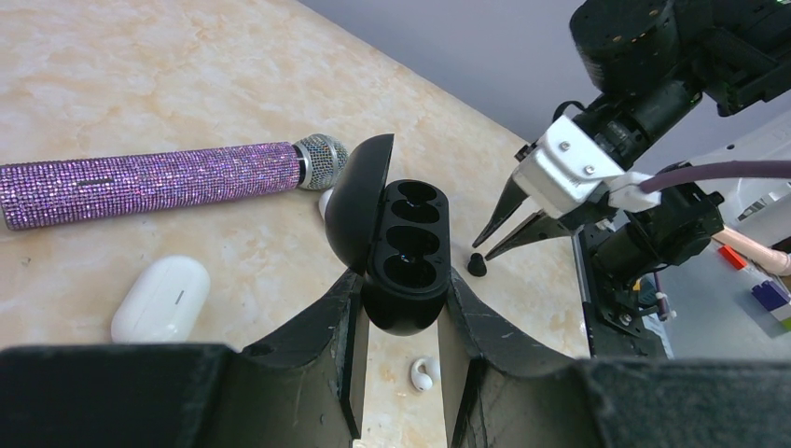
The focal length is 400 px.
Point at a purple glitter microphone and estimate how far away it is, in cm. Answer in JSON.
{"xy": [64, 191], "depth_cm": 23.3}
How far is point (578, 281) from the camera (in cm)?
49.5
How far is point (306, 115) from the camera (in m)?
0.449
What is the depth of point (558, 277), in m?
0.476
